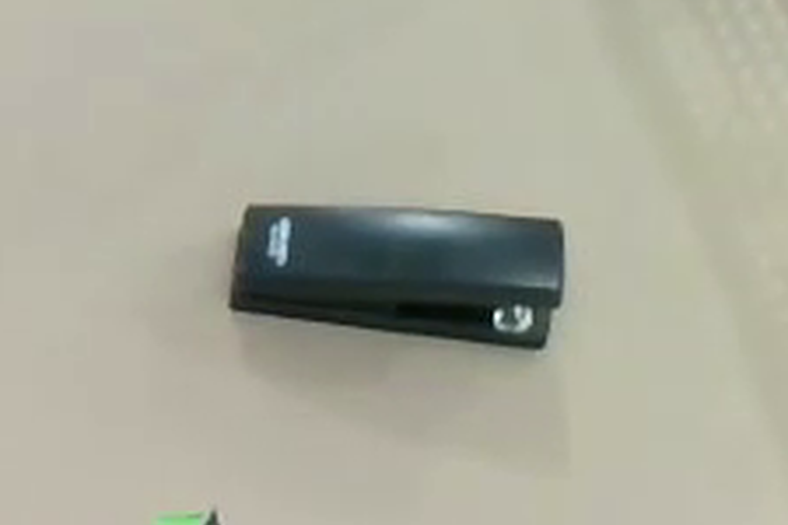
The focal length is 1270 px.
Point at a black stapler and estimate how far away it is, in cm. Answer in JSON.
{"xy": [390, 271], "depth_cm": 42.7}
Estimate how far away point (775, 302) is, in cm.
51.3
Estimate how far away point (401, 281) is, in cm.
42.7
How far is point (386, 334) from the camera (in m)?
0.468
